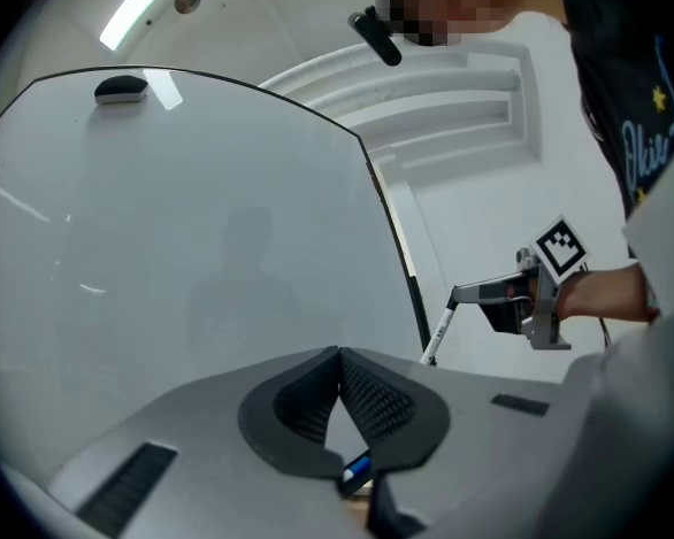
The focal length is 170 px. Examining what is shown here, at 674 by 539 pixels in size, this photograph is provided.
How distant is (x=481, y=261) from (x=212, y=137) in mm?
1005

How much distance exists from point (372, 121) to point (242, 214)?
3.256 feet

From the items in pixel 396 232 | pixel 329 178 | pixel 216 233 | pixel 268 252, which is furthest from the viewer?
pixel 396 232

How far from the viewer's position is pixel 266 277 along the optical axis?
234 millimetres

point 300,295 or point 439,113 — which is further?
point 439,113

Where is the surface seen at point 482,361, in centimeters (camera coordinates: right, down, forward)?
(64.7, 41.9, 59.0)

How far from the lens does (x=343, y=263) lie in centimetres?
33.0

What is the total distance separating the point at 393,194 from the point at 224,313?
33.49 inches

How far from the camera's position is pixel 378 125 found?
0.812 m

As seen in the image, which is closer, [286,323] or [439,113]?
[286,323]

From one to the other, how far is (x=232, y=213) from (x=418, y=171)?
937 mm

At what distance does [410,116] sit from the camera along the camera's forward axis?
75.2 centimetres

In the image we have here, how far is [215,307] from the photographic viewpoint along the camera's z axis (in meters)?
0.184

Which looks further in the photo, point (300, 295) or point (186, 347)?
point (300, 295)

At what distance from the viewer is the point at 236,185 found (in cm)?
23.8

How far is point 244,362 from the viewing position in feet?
0.609

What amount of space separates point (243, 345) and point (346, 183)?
16.38 inches

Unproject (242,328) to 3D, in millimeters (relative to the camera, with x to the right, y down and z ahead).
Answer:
(-118, 74, 196)

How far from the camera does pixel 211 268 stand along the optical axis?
0.627ft

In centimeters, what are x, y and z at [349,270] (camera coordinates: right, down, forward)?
(2.3, 0.2, 33.3)

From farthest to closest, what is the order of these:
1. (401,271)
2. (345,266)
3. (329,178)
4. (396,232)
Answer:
(396,232) > (401,271) > (329,178) > (345,266)

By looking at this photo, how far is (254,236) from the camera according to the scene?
0.239 m

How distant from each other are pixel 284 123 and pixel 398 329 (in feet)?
1.892
